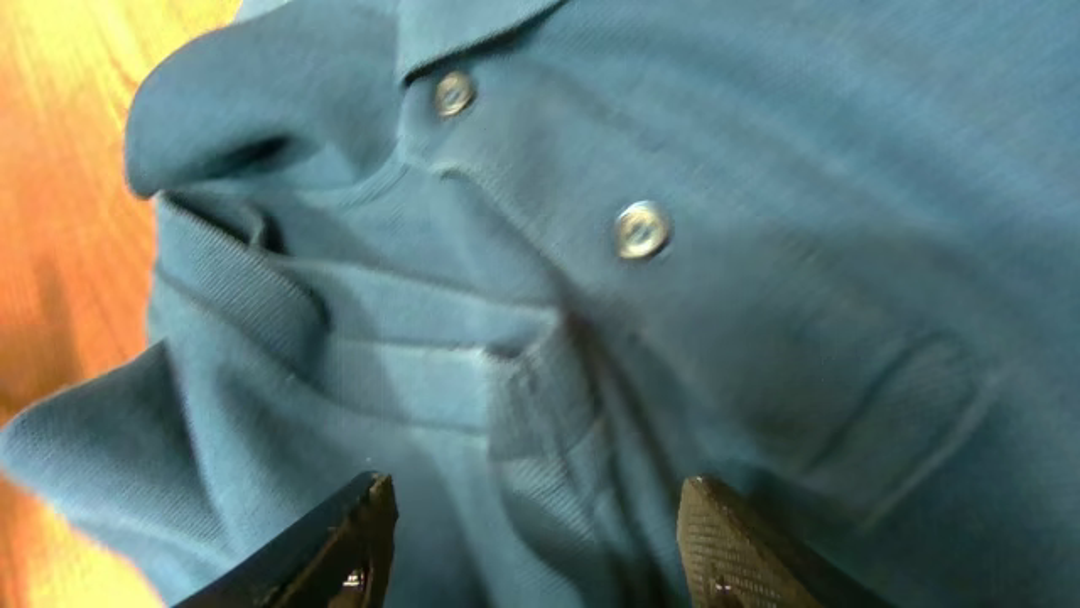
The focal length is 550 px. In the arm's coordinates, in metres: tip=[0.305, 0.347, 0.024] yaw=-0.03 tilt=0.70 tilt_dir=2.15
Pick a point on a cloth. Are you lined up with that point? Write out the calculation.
Cloth: at (414, 330)
Where the gripper would land if lowered vertically: (561, 489)
Error right in the image ≈ -0.051 m
Error up in the image ≈ 0.034 m
Image right, in the arm's axes = (cos(yaw), sin(yaw)) = (cos(-0.03), sin(-0.03)) = (1.000, -0.030)
Image up, in the arm's axes = (-sin(yaw), cos(yaw)) = (0.030, 1.000)
Move = error right × image right + error up × image up = -0.051 × (1.000, -0.030) + 0.034 × (0.030, 1.000) = (-0.050, 0.036) m
New position = tip + move = (0.305, 0.347) + (-0.050, 0.036) = (0.255, 0.383) m
Length of the move = √((-0.050)² + 0.036²) = 0.062 m
Lined up (within 0.02 m)? 0.062 ≥ 0.02, so no
